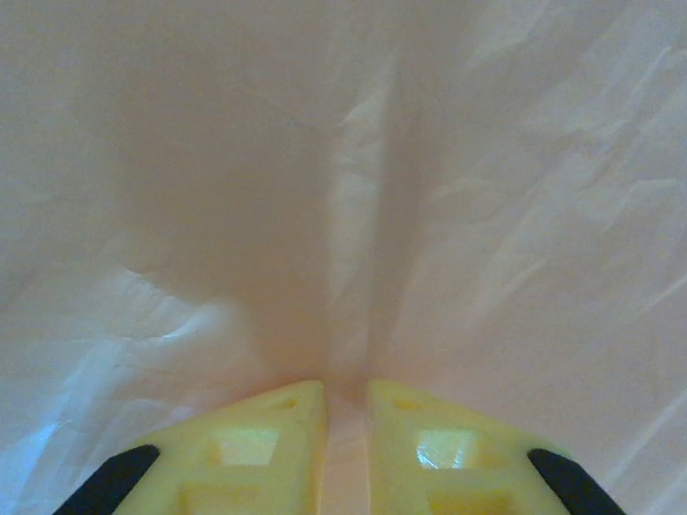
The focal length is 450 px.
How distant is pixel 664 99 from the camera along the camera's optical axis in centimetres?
8.9

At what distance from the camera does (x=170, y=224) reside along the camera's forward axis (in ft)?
0.224

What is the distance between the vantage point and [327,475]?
0.092 metres

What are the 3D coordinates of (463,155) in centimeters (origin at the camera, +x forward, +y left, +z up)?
(8.0, -2.1, 1.8)

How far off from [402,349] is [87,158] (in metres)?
0.064

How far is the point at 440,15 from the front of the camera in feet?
0.229

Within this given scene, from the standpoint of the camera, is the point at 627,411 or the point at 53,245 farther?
the point at 627,411

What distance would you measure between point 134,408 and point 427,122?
0.229 ft

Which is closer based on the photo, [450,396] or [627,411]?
[450,396]

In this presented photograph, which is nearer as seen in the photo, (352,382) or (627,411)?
(352,382)

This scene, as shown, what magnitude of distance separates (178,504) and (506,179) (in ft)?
0.244

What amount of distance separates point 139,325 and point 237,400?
23 mm

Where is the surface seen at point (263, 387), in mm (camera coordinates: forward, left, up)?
(84, 15, -24)

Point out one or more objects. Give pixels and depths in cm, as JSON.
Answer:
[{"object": "orange paper", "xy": [457, 159], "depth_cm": 8.0}]

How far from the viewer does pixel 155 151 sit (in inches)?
2.52

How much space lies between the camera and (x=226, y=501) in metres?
0.060

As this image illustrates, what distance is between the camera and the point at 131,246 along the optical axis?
0.222 ft

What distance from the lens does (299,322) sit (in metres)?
0.081
